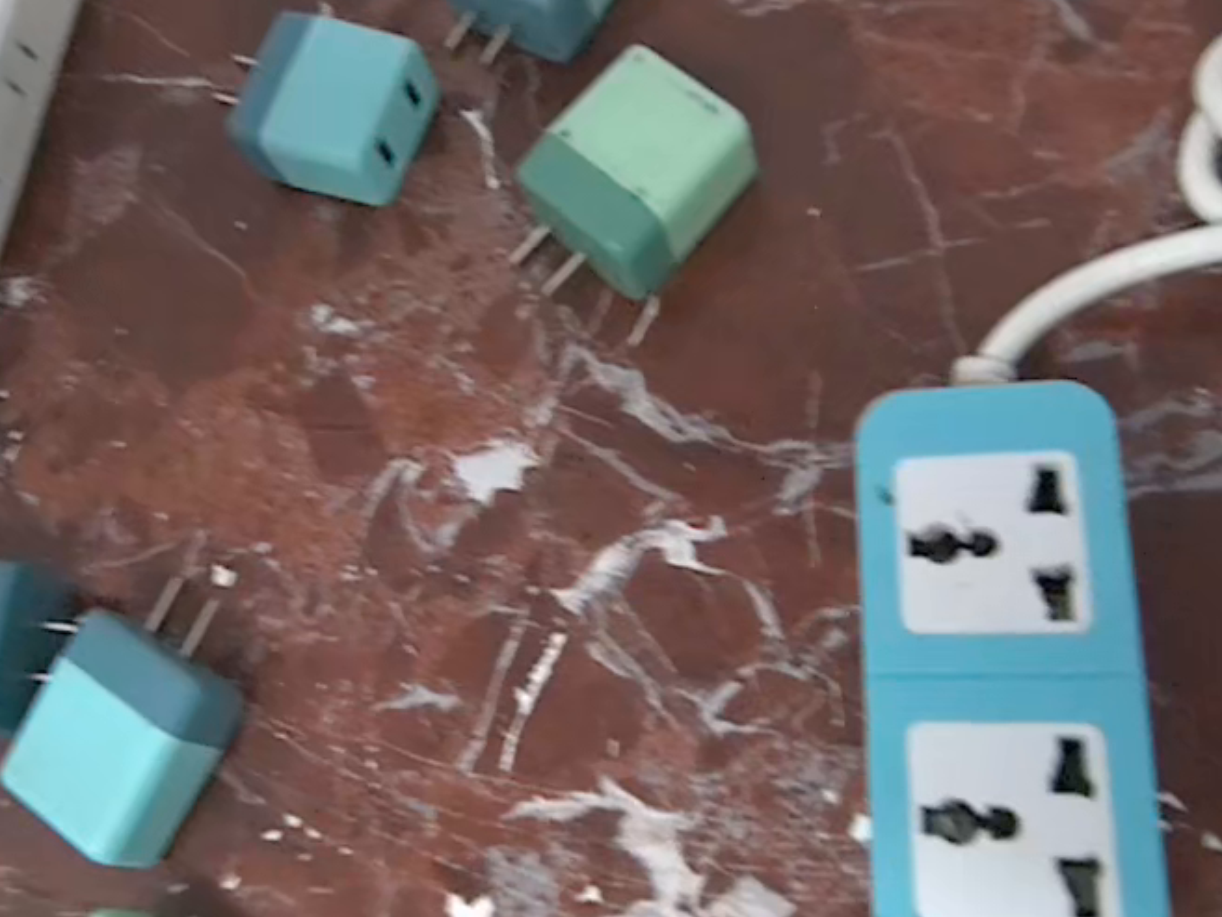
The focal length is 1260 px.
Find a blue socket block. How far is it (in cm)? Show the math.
Pixel: (123, 739)
Endpoints: (38, 697), (198, 792)
Apparent span = √((198 − 38)² + (792 − 697)²) = 186 px
True span ≈ 4.5 cm
Distance from the camera = focal length × true span ÷ apparent span = 1260 × 4.5 ÷ 186 = 30.5 cm
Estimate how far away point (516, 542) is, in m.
0.313
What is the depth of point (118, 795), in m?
0.295
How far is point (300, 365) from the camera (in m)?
0.352
